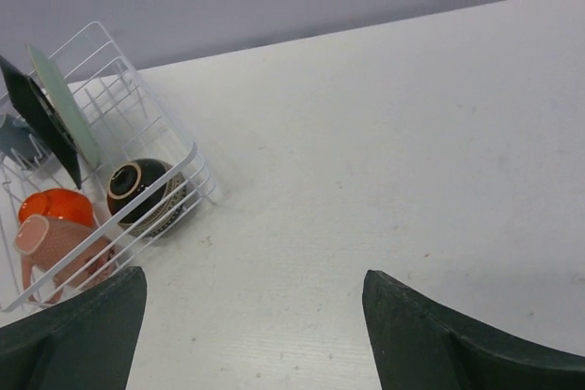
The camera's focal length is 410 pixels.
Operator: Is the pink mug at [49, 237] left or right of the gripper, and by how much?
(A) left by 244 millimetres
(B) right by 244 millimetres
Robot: (A)
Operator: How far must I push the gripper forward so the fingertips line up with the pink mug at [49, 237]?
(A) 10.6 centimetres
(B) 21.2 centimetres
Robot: (B)
